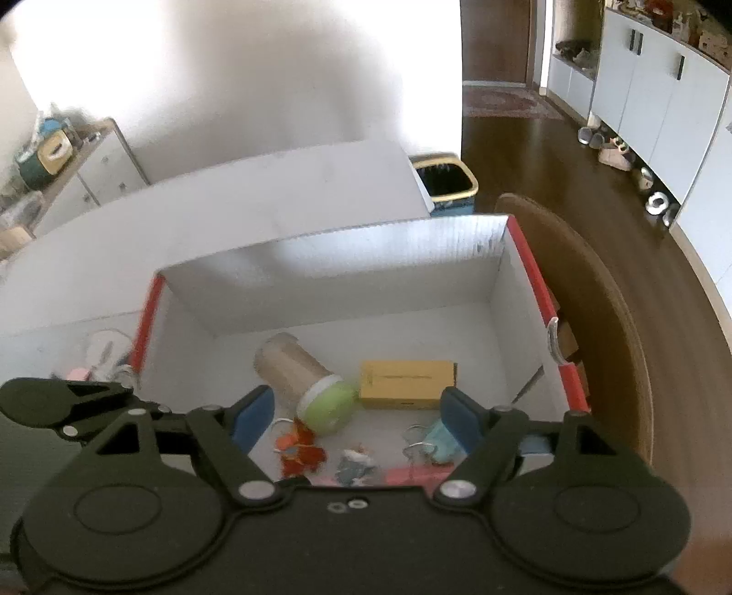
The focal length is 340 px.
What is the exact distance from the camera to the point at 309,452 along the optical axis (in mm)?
229

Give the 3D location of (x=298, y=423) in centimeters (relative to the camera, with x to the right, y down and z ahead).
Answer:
(-5.4, 7.4, 23.8)

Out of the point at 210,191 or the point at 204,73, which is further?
the point at 204,73

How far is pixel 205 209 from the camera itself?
0.416 metres

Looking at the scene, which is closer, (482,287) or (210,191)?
(482,287)

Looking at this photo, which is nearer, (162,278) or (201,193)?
(162,278)

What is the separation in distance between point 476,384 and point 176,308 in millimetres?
246

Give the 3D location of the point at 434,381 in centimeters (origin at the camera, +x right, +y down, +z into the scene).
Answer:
(4.3, 4.0, 22.7)

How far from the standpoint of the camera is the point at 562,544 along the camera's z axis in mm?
39

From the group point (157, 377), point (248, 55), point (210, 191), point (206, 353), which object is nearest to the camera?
point (157, 377)

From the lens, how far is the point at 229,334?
29.4 cm

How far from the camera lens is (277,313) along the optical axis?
0.277 metres

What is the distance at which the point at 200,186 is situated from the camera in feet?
1.464

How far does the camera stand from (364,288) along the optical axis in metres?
0.263

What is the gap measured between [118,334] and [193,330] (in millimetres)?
163

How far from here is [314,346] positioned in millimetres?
286

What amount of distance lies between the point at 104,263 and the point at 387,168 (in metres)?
0.444

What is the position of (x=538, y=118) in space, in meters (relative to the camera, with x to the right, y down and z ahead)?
(1.179, -1.441, 1.852)

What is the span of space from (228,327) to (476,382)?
0.217m

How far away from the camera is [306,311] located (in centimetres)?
27.9

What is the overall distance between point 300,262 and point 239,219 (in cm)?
22.1

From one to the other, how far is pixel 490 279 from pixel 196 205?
0.409 m

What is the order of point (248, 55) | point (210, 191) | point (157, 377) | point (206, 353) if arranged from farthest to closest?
point (248, 55)
point (210, 191)
point (206, 353)
point (157, 377)
